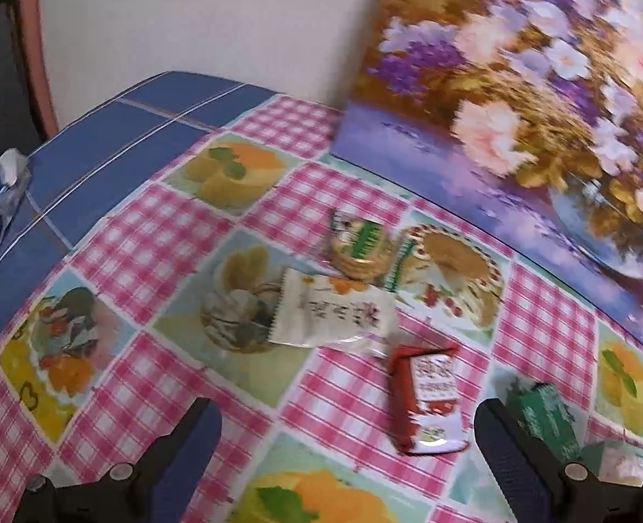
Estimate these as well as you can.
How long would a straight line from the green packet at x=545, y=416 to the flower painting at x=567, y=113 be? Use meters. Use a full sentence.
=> distance from the green packet at x=545, y=416 to the flower painting at x=567, y=113 is roughly 0.266 m
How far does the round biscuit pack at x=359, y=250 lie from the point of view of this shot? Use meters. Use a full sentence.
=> The round biscuit pack at x=359, y=250 has a depth from the camera of 0.263 m.
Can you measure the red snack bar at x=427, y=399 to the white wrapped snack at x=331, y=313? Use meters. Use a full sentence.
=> Going straight from the red snack bar at x=427, y=399 to the white wrapped snack at x=331, y=313 covers 0.087 m.
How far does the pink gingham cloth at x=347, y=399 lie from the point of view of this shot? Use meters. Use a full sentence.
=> From the look of it, the pink gingham cloth at x=347, y=399 is 0.211 m from the camera.
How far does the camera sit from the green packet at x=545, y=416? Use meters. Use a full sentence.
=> The image puts the green packet at x=545, y=416 at a depth of 0.184 m.
